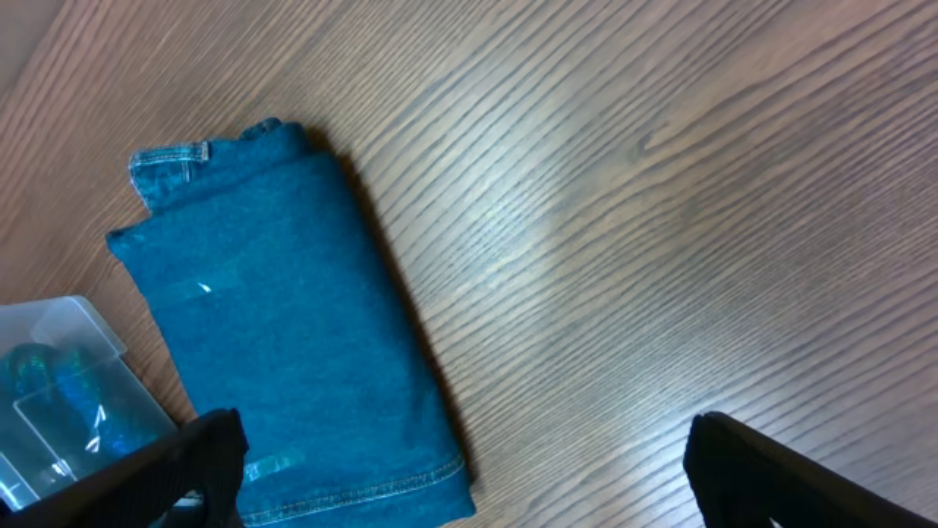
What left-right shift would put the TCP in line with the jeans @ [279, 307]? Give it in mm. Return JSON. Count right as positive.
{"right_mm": -127}
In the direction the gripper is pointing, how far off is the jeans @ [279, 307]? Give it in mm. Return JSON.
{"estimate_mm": 207}
